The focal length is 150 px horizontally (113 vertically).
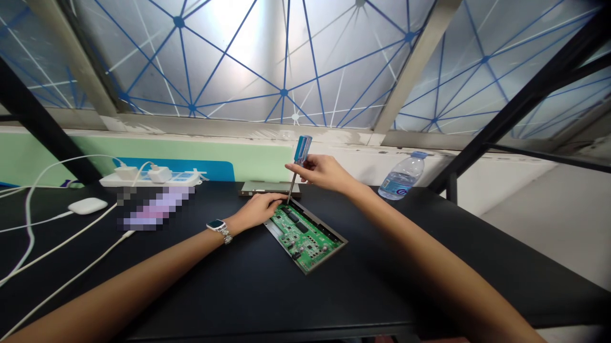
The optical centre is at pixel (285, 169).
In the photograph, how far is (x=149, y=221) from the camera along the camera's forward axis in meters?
0.27

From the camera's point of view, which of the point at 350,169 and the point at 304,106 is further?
the point at 350,169

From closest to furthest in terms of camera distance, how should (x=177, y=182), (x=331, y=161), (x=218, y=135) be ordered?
1. (x=331, y=161)
2. (x=177, y=182)
3. (x=218, y=135)

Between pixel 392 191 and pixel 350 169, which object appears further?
pixel 350 169

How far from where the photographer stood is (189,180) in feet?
1.45

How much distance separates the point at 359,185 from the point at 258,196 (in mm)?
201

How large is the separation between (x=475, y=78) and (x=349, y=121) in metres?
0.43

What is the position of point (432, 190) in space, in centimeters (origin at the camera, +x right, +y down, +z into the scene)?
(54.6, 10.2, 55.8)

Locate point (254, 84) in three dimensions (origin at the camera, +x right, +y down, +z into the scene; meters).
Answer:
(-0.084, -0.309, 0.407)

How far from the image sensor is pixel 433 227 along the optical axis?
509 millimetres

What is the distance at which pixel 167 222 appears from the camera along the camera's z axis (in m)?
0.37

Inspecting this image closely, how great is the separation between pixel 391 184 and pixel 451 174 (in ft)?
0.89

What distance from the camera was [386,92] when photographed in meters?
0.45

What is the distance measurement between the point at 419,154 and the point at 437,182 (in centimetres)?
28.5

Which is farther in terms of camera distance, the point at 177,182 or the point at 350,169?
the point at 350,169

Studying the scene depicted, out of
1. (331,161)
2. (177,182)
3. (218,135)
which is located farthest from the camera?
(218,135)

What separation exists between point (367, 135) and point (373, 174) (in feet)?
0.62

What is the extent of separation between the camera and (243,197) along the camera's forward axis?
0.43 metres

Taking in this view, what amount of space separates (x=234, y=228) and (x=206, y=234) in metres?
0.05

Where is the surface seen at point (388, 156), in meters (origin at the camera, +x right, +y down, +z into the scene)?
(0.334, -0.061, 0.490)

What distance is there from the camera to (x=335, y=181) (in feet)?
0.83

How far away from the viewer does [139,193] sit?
420mm

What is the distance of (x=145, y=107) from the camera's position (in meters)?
0.43
